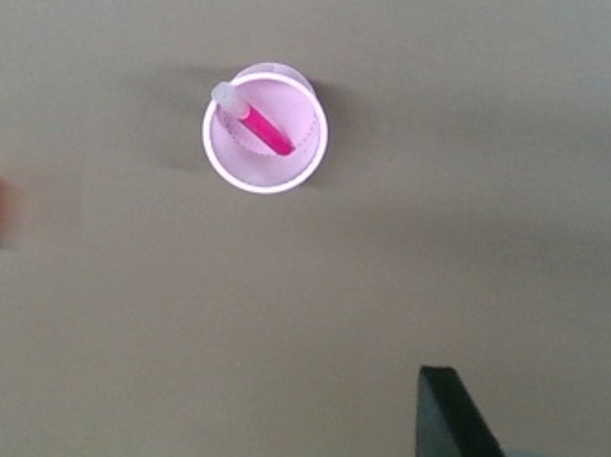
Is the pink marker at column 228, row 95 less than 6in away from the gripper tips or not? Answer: no
